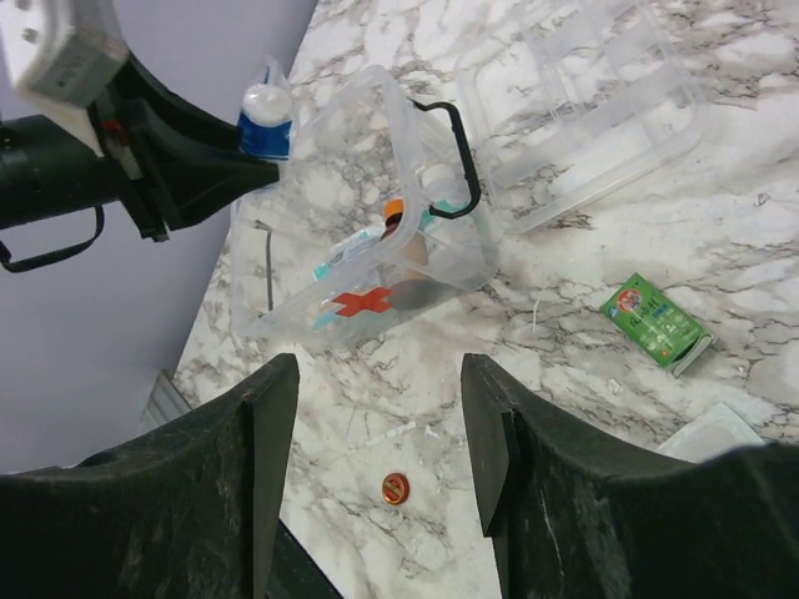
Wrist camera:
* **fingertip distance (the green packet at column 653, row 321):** 0.220 meters
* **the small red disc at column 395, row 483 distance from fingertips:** 0.308 meters
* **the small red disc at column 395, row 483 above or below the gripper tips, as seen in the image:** below
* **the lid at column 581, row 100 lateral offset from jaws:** right 0.156 meters
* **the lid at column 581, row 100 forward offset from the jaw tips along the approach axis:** 0.292 meters
